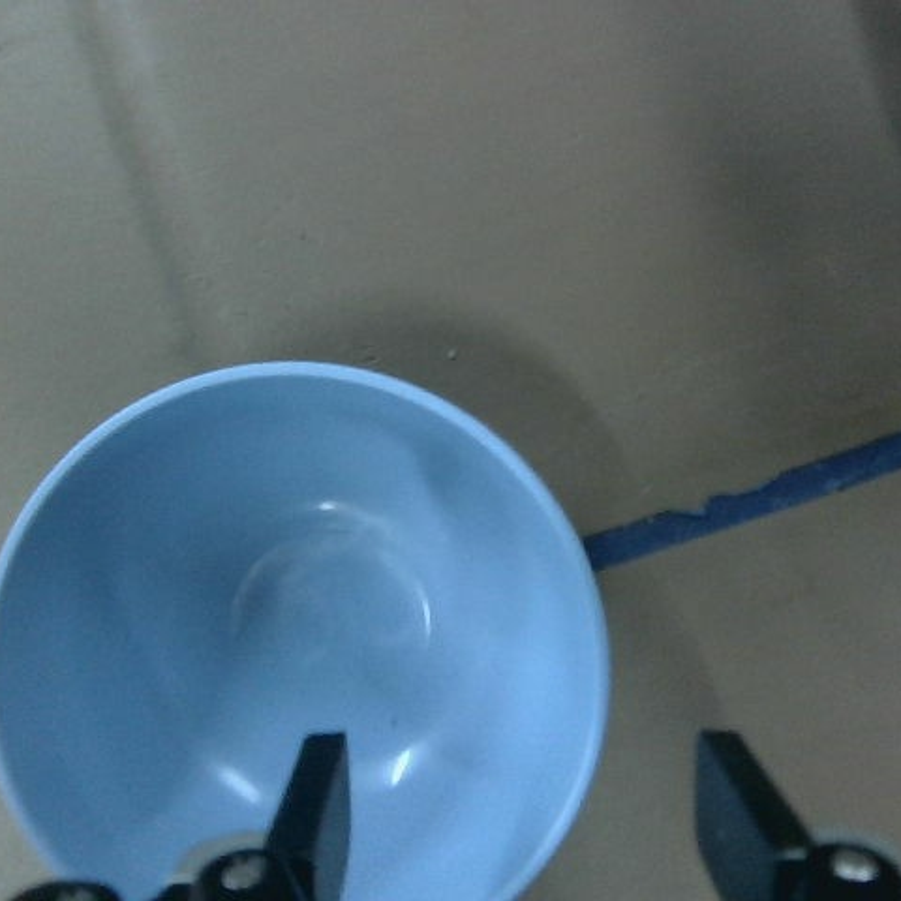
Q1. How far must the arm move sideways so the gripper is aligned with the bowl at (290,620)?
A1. left by 6.0 centimetres

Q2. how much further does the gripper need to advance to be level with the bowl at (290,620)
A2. 7.9 centimetres

